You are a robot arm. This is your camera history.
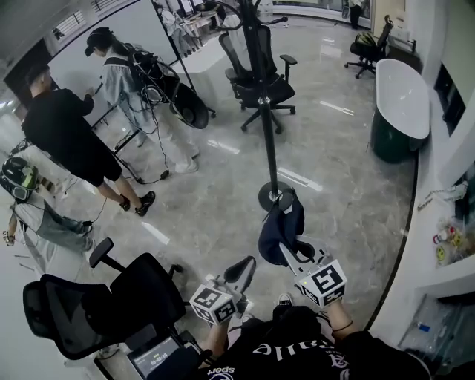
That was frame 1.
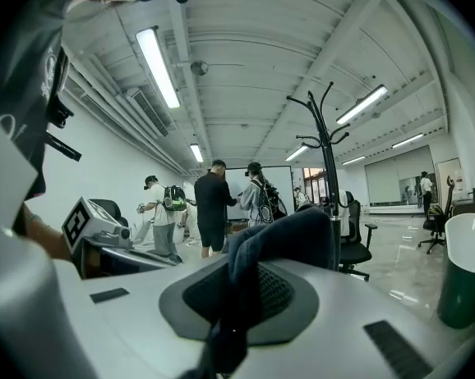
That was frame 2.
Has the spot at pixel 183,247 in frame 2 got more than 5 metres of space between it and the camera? no
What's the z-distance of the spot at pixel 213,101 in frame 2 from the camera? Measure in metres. 1.97 metres
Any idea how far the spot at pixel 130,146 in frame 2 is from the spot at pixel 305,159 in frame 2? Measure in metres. 5.37 metres
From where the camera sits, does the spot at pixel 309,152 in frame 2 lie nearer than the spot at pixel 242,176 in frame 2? no
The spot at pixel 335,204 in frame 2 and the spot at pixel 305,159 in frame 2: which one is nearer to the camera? the spot at pixel 335,204 in frame 2
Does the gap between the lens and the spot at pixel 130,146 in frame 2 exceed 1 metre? yes
